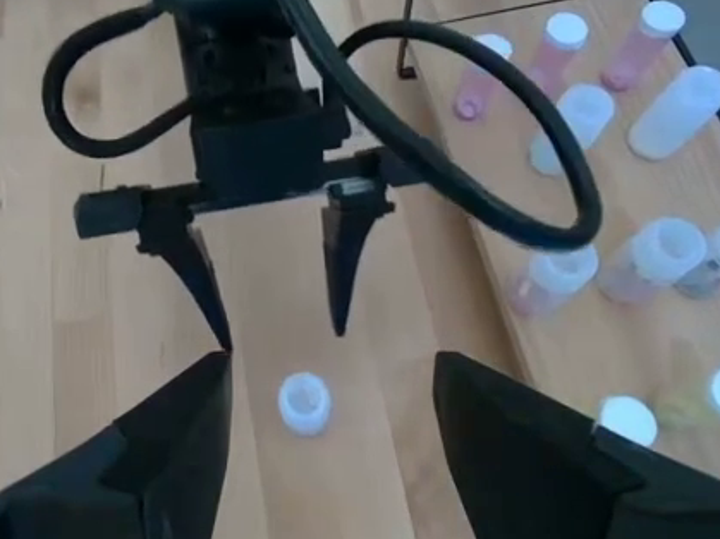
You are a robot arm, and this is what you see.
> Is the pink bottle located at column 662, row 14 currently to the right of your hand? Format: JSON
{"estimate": true}
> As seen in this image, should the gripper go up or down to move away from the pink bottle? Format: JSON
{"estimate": "down"}
